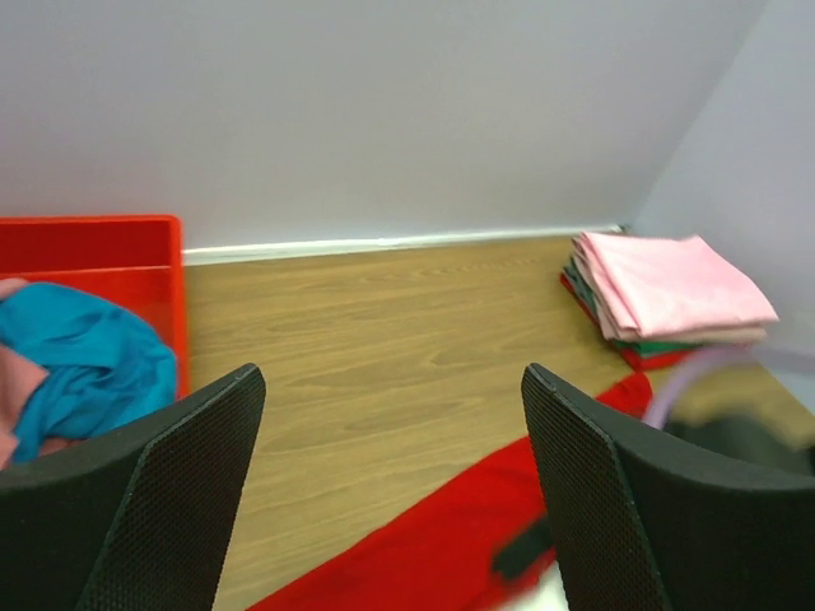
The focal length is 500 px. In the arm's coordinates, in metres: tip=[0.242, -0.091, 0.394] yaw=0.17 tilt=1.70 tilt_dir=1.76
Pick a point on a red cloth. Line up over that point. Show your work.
Red cloth: pixel (425, 560)
Spot straight below the gripper: below the picture
Offset right in the picture ~ 0.097 m
Offset up in the picture ~ 0.091 m
Picture right, in the arm's axes = (cos(yaw), sin(yaw)) = (cos(0.17), sin(0.17)) = (0.986, 0.169)
Picture up, in the arm's axes = (-sin(yaw), cos(yaw)) = (-0.169, 0.986)
Move = offset right * picture right + offset up * picture up = 0.097 * (0.986, 0.169) + 0.091 * (-0.169, 0.986) = (0.080, 0.106) m
Target = tip + move = (0.242, -0.091) + (0.080, 0.106) = (0.322, 0.015) m
Length of the move = sqrt(0.080**2 + 0.106**2) = 0.133 m
Lined up to begin with (within 0.02 m)? 0.133 >= 0.02, so no
